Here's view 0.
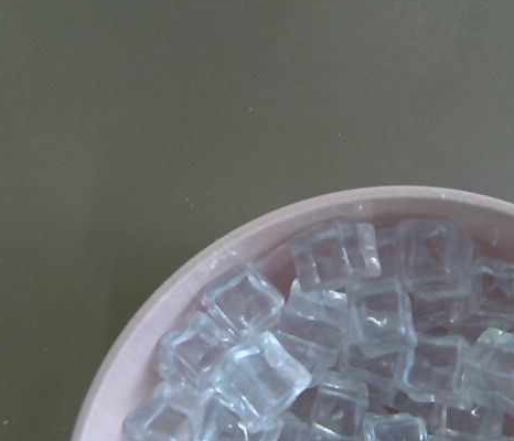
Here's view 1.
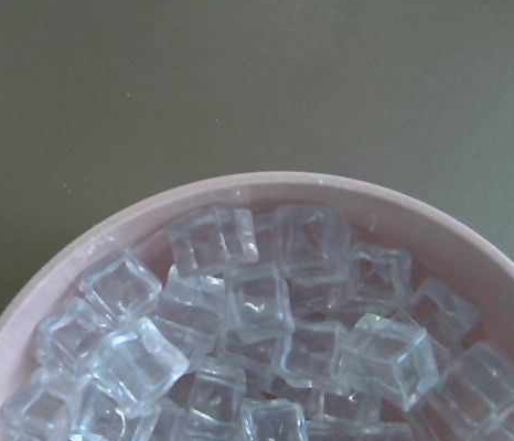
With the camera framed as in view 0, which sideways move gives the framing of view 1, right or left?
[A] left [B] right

[B]

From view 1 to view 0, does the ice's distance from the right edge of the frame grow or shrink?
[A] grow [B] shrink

[B]

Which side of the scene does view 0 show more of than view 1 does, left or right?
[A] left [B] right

[A]

